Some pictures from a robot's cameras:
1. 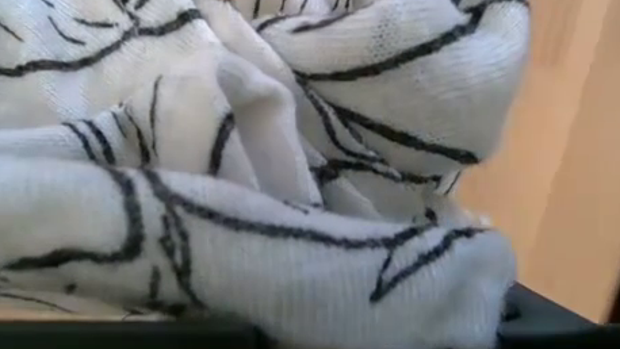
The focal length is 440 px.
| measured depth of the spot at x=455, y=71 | 69 mm |
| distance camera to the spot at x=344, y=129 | 74 mm |
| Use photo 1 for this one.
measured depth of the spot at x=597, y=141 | 220 mm |
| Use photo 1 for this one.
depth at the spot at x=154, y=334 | 36 mm |
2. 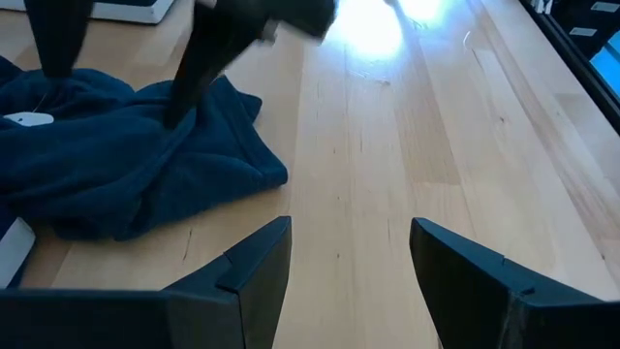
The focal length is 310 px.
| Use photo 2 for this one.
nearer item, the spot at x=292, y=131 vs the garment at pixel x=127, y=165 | The garment at pixel x=127, y=165 |
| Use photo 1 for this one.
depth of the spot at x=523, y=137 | 220 mm |
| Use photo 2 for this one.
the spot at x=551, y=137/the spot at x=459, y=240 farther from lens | The spot at x=551, y=137 |
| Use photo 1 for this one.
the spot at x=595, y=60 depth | 215 mm |
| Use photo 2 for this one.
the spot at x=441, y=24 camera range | 415 mm |
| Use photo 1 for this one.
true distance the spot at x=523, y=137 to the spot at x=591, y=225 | 57 mm |
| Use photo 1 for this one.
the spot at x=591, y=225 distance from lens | 225 mm |
